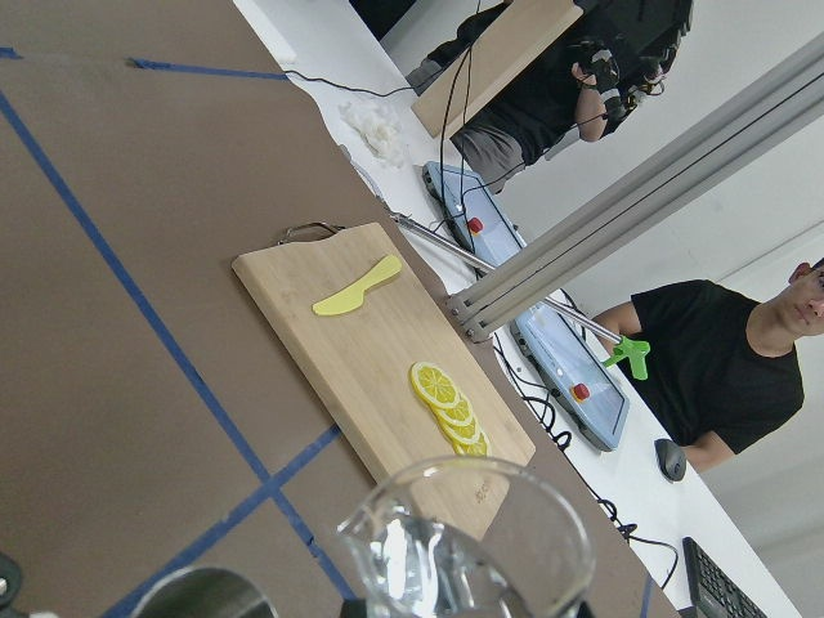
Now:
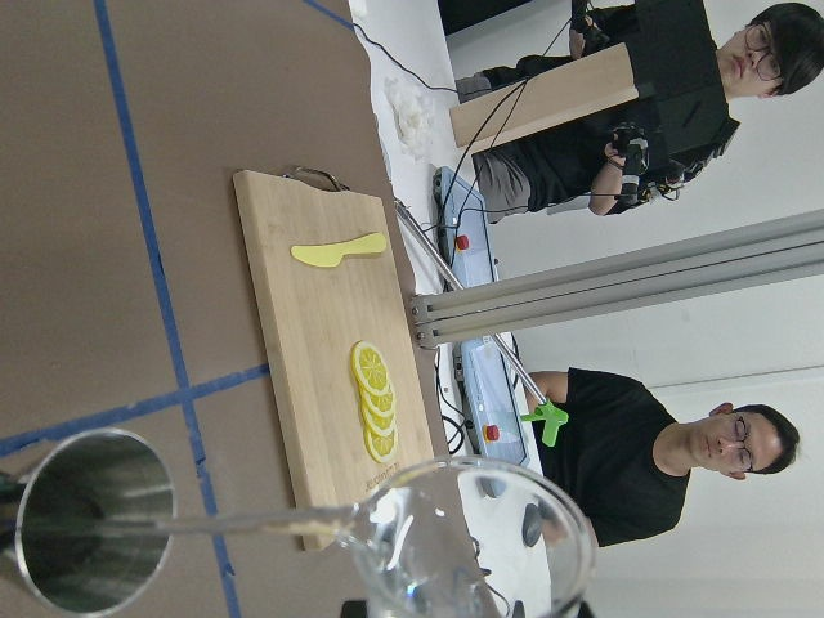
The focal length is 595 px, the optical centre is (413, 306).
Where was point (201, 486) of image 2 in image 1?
[320, 564]
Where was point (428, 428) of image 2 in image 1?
[513, 415]
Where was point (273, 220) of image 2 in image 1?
[285, 289]
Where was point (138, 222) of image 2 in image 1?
[162, 347]
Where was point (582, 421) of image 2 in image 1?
[666, 341]
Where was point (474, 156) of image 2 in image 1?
[453, 139]
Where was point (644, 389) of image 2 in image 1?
[713, 285]
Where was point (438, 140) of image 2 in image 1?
[412, 140]
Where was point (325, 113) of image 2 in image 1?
[293, 168]
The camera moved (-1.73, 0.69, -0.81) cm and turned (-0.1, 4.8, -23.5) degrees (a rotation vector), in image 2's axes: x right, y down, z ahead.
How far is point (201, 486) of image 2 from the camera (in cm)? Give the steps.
Match in image 1: (320, 564)
Lens distortion: small
With the camera's turn undone = (320, 564) rotated by (0.1, -4.8, 23.5) degrees = (172, 499)
Shift in x = 172 - 201 = -29 px
Pixels from centre = 172 - 413 = -241 px
Depth = (focal length * move right - pixels from centre * move ahead) / shift = (595 * (-1.73) - (-241) * (-0.81)) / (-29) = (-1029.35 - 195.21) / (-29) = -1224.56 / (-29) = 42.2 cm
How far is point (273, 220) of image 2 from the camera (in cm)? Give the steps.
Match in image 1: (285, 289)
Lens distortion: small
With the camera's turn undone = (285, 289) rotated by (0.1, -4.8, 23.5) degrees = (251, 227)
Shift in x = 251 - 273 = -22 px
Pixels from centre = 251 - 413 = -162 px
Depth = (focal length * move right - pixels from centre * move ahead) / shift = (595 * (-1.73) - (-162) * (-0.81)) / (-22) = (-1029.35 - 131.22) / (-22) = -1160.57 / (-22) = 52.8 cm
